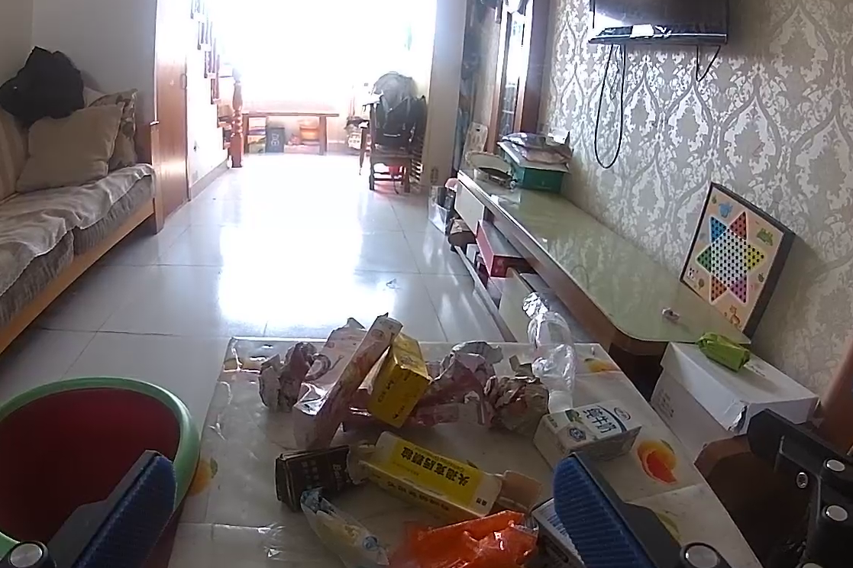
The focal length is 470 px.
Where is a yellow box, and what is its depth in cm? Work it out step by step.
Location: (401, 380)
Edges: (378, 369), (423, 393)
Span in the image = √((423 - 378)² + (393 - 369)²) = 51 px
Real span ≈ 4.7 cm
Depth = focal length × real span / span in the image = 470 × 4.7 / 51 = 43.3 cm
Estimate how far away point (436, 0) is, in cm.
267.1
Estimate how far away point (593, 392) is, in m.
0.55
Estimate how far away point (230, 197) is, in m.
3.00
